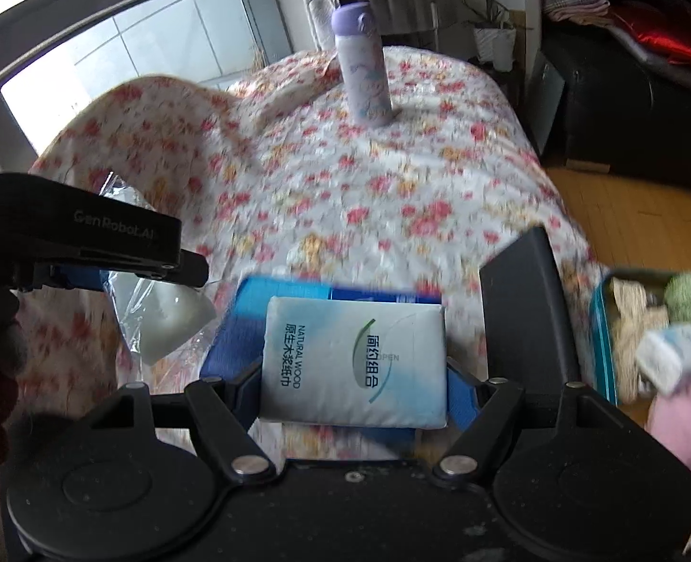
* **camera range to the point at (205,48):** 115cm
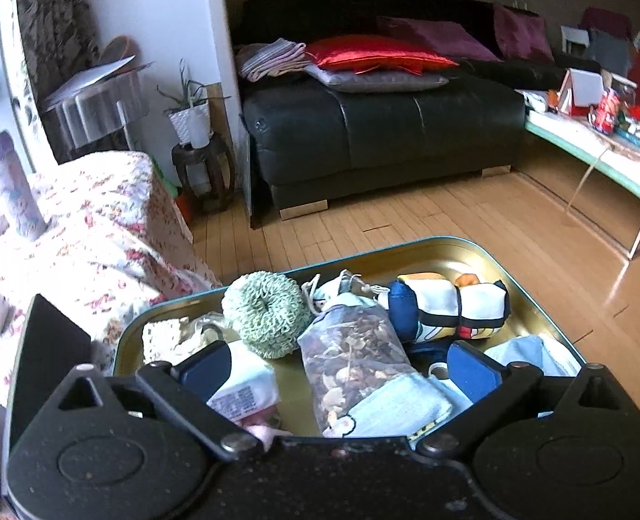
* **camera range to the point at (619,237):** 80cm
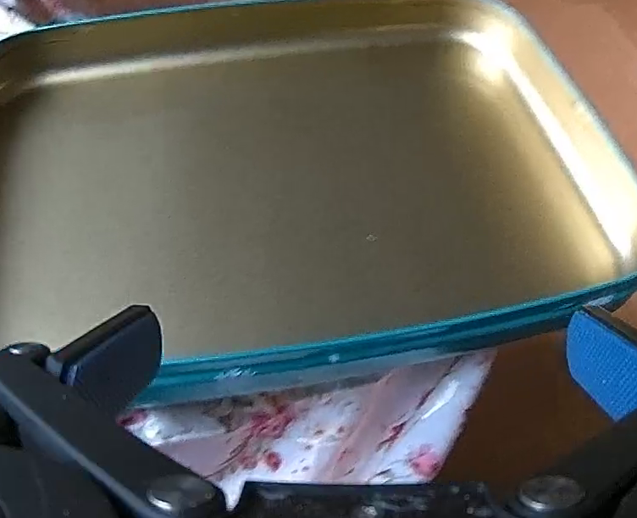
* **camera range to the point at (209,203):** 26cm
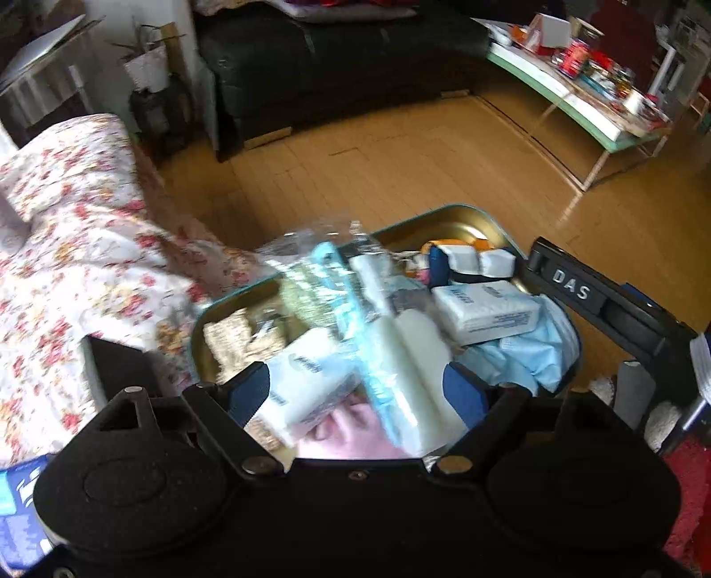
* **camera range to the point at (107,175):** 33cm
